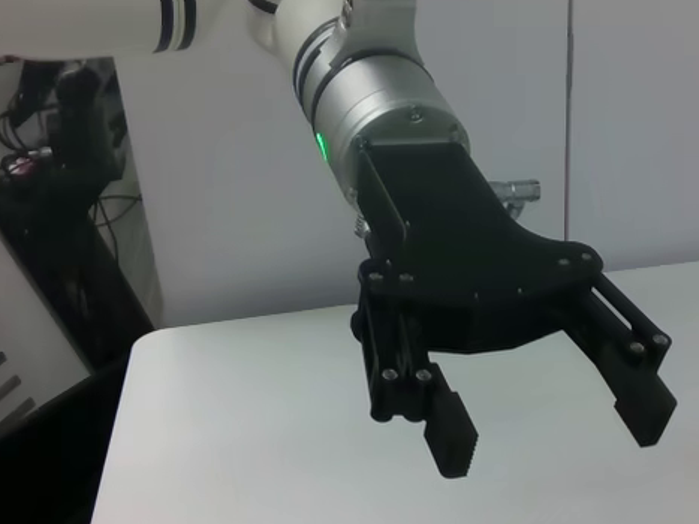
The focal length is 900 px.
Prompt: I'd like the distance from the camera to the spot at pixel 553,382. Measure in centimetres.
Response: 70.9

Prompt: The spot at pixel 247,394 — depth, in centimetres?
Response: 73.7

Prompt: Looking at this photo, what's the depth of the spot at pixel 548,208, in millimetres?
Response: 883

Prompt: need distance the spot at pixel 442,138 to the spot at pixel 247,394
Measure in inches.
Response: 15.9

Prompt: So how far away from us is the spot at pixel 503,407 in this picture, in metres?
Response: 0.681

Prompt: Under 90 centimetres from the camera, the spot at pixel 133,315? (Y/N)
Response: N

